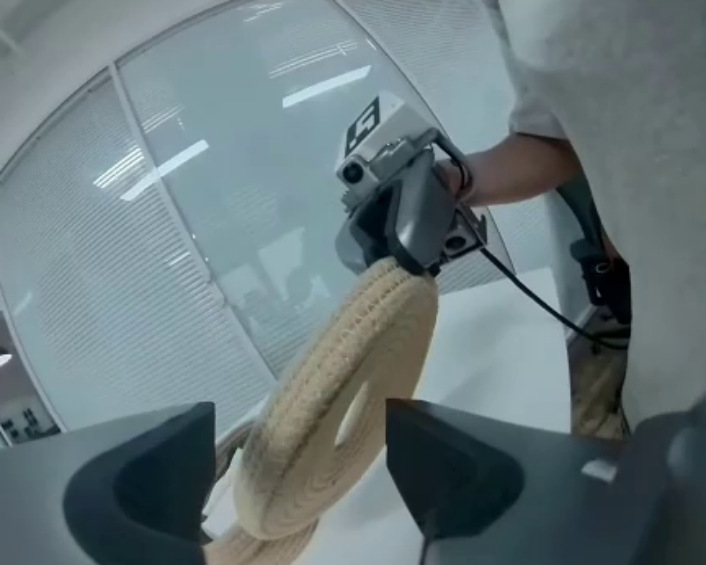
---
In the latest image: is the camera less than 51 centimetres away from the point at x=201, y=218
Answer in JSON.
{"answer": false}
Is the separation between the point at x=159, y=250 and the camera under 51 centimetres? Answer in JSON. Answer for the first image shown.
{"answer": false}
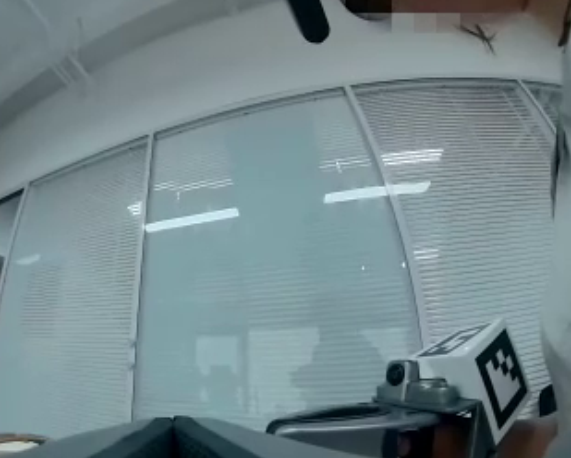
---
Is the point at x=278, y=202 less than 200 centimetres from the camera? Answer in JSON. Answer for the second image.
{"answer": true}
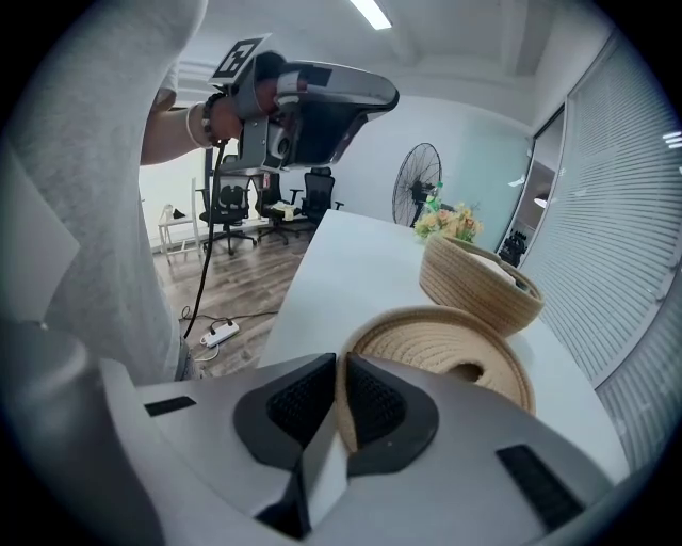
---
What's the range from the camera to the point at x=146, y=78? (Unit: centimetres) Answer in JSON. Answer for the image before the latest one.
{"answer_cm": 178.5}
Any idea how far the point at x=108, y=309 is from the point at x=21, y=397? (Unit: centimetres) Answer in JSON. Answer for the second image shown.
{"answer_cm": 75.8}
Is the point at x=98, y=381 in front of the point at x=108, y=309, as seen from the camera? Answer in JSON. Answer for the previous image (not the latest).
{"answer": true}
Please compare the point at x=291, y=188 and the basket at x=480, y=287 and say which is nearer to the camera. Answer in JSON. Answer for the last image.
{"answer": "basket at x=480, y=287"}
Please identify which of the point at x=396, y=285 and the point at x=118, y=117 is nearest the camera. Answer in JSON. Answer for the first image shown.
{"answer": "point at x=396, y=285"}
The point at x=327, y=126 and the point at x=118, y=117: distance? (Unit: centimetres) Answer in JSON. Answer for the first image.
{"answer_cm": 89.6}
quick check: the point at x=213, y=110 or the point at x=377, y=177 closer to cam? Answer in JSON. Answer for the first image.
{"answer": "point at x=377, y=177"}
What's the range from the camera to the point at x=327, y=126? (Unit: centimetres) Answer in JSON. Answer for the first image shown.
{"answer_cm": 83.1}
